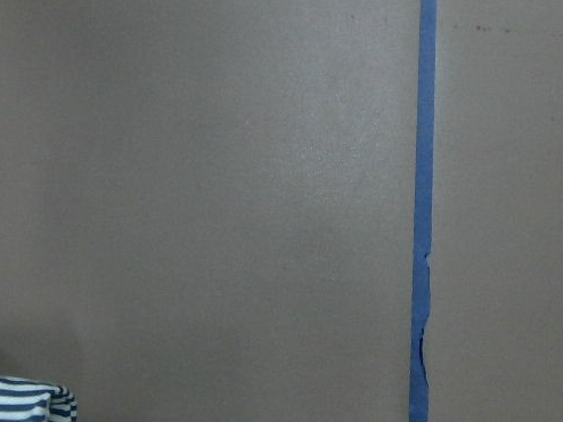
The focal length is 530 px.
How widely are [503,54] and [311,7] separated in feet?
0.400

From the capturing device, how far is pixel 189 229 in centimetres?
29.5

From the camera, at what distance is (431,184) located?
0.310m

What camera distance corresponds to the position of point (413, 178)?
12.24 inches

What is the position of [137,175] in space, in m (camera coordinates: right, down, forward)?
(-0.083, -0.021, 0.301)

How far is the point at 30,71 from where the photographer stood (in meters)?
0.313

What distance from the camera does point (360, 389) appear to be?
0.279 metres

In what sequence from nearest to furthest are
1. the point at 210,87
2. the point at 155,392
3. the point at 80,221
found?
the point at 155,392
the point at 80,221
the point at 210,87

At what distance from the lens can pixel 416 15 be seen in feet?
1.113

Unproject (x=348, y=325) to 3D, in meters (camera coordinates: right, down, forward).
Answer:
(0.036, 0.062, 0.287)

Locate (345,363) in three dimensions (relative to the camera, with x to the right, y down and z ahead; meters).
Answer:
(0.034, 0.081, 0.282)

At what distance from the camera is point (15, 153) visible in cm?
29.9

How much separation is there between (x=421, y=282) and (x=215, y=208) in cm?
12.2

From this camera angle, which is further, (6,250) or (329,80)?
(329,80)

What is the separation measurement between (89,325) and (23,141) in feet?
0.377

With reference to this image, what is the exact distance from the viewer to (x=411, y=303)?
29.2 centimetres

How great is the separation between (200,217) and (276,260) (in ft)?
0.163

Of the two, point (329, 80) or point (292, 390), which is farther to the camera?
point (329, 80)

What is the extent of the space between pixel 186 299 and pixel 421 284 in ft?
0.425

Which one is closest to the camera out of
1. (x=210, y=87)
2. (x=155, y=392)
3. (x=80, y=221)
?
(x=155, y=392)

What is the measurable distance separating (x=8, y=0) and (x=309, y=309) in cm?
26.6

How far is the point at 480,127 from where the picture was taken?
12.66 inches

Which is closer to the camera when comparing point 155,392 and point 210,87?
point 155,392
